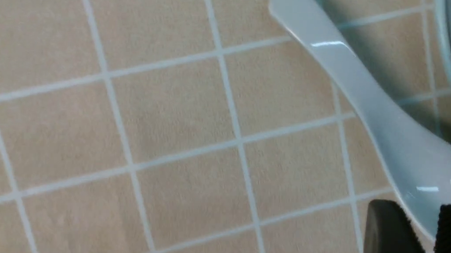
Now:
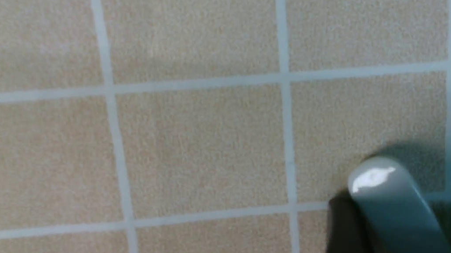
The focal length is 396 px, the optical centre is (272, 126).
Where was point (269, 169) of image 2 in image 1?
[198, 25]
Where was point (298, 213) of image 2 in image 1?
[224, 56]
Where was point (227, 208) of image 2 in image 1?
[174, 57]
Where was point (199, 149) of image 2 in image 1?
[146, 15]
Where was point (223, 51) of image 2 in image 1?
out of view
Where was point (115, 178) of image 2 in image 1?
[90, 42]
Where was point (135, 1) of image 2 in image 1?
out of view
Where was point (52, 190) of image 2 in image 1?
[48, 55]
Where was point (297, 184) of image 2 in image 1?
[220, 34]
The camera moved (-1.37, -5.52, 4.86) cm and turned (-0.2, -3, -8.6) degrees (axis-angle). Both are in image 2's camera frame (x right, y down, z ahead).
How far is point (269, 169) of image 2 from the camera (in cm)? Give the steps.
Match in image 1: (198, 25)
Lens distortion: small
With the camera's turn undone = (198, 25) rotated by (0.2, 3, 8.6) degrees = (235, 16)
Parallax in y = 16 - 169 = -153 px
Pixels from centre = 16 - 126 = -110 px
Depth = (focal length × move down - pixels from centre × move ahead) / parallax = (396 × (-5.52) - (-110) × 4.86) / (-153) = (-2185.92 - (-534.6)) / (-153) = -1651.32 / (-153) = 10.8 cm
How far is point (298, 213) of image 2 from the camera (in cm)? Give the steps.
Match in image 1: (224, 56)
Lens distortion: small
With the camera's turn undone = (224, 56) rotated by (0.2, 3, 8.6) degrees = (256, 50)
Parallax in y = 50 - 213 = -163 px
Pixels from centre = 50 - 126 = -76 px
Depth = (focal length × move down - pixels from centre × move ahead) / parallax = (396 × (-5.52) - (-76) × 4.86) / (-163) = (-2185.92 - (-369.36)) / (-163) = -1816.56 / (-163) = 11.1 cm
